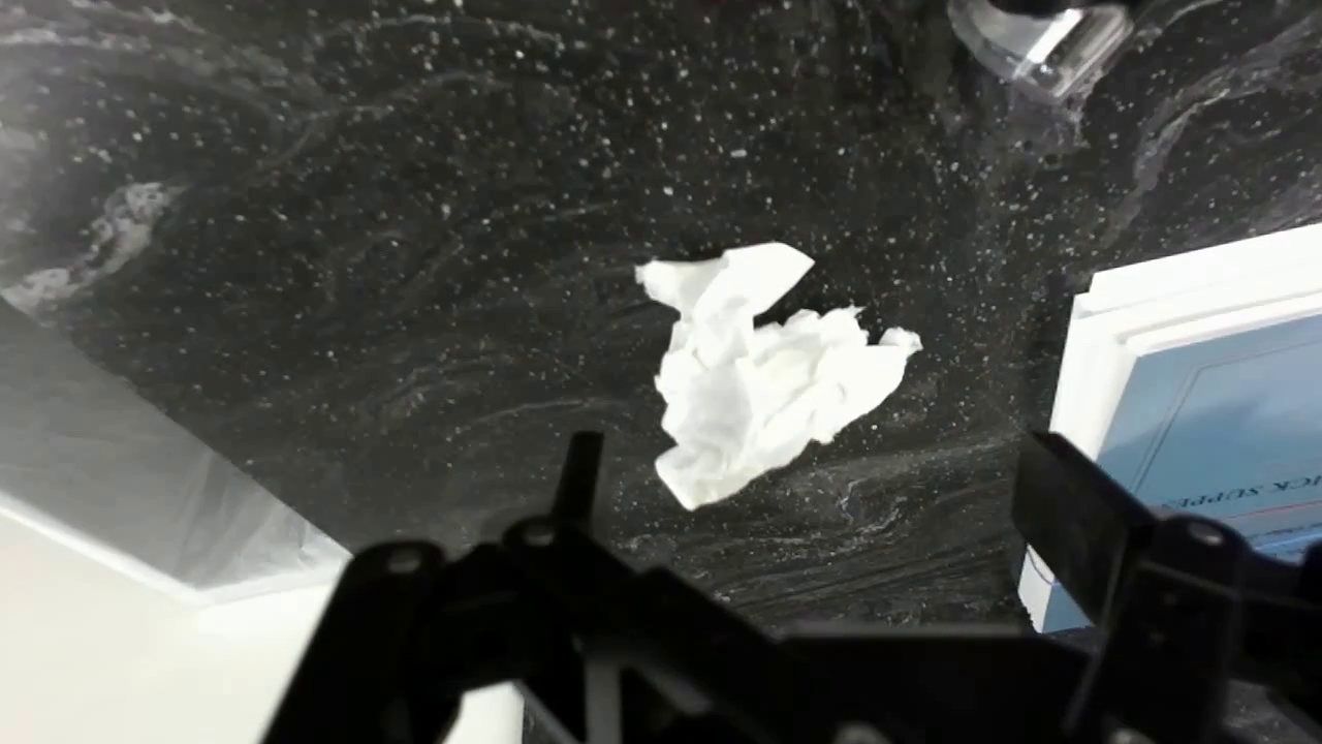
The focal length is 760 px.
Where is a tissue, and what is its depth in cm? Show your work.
Position in the image: (750, 383)
Edge pixels: (655, 388), (922, 347)
Size in the image = √((922 - 655)² + (388 - 347)²) = 270 px
Actual size ≈ 8.8 cm
Distance from the camera = focal length × actual size / size in the image = 760 × 8.8 / 270 = 24.8 cm
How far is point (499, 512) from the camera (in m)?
0.304
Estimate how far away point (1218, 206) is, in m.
0.209
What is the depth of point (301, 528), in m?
0.533
